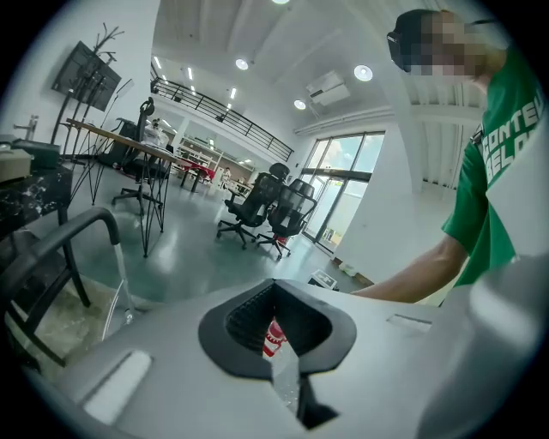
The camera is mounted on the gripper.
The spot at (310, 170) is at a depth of 5.5m.
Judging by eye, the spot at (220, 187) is 5.5m from the camera.
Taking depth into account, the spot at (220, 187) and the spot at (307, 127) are 5.0m apart.
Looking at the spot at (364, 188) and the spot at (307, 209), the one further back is the spot at (364, 188).
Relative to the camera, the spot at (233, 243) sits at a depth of 1.6m.
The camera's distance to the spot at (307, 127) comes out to 5.5m.
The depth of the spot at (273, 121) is 5.6m.
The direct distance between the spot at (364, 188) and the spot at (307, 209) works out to 2.9m.
